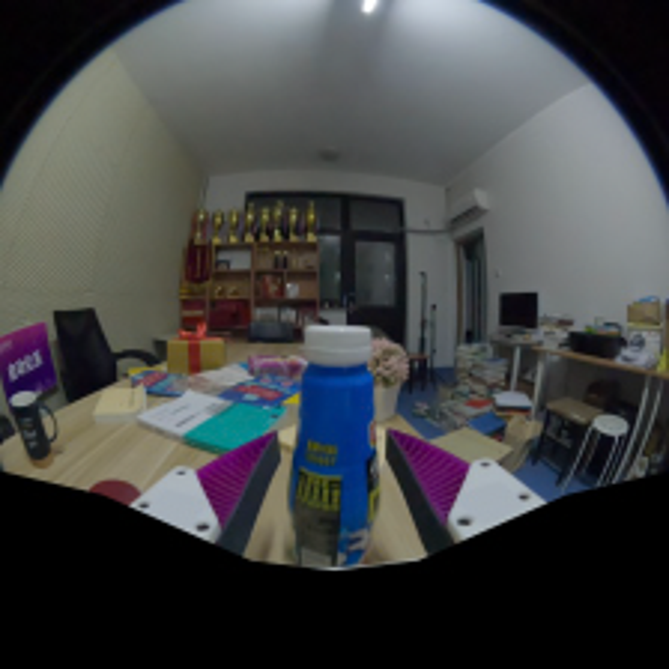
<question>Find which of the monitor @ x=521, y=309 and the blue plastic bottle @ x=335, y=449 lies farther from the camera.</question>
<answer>The monitor lies farther out.</answer>
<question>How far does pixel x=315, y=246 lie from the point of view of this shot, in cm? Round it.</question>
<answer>Pixel x=315, y=246 sits about 311 centimeters away.</answer>
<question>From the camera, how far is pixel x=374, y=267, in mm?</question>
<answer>About 3568 millimeters from the camera.</answer>
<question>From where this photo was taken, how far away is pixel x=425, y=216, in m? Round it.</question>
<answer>It's about 3.54 meters away.</answer>
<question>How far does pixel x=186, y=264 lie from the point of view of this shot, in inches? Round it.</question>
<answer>About 115 inches.</answer>
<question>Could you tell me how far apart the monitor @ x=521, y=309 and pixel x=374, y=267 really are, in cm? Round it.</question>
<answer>Estimated: 207 centimeters.</answer>
